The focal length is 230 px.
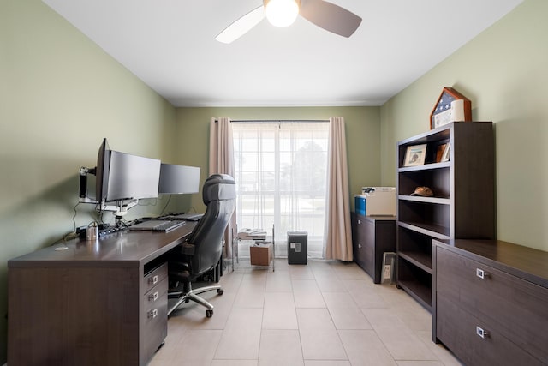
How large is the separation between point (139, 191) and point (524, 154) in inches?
124

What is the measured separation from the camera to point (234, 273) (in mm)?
3193

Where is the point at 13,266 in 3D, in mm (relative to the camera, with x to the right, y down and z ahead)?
(-1425, 454, 1257)

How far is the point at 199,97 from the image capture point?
3.41 m

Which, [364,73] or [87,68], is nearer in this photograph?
[87,68]

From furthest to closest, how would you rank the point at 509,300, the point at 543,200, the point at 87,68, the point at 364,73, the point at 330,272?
the point at 330,272, the point at 364,73, the point at 87,68, the point at 543,200, the point at 509,300

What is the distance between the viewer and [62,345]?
1.27 metres

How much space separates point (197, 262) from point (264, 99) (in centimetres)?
253

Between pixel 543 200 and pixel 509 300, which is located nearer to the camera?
pixel 509 300

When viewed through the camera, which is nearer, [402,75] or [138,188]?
[138,188]

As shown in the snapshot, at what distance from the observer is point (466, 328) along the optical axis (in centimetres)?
147

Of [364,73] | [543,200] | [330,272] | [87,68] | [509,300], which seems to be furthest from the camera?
[330,272]

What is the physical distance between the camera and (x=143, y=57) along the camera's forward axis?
2.34 m

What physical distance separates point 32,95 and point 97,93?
0.61 m

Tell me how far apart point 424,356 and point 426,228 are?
1.09 meters

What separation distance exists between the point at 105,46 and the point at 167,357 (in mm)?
2691

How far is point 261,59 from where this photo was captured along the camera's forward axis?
7.83ft

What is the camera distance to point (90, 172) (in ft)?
6.15

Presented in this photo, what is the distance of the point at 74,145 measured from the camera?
74.2 inches

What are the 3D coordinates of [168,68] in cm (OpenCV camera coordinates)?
(-118, -128, 257)

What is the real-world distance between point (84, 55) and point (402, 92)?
3.61 m

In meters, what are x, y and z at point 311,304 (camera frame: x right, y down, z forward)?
(0.38, 1.24, 2.34)

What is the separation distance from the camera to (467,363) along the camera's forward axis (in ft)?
4.79
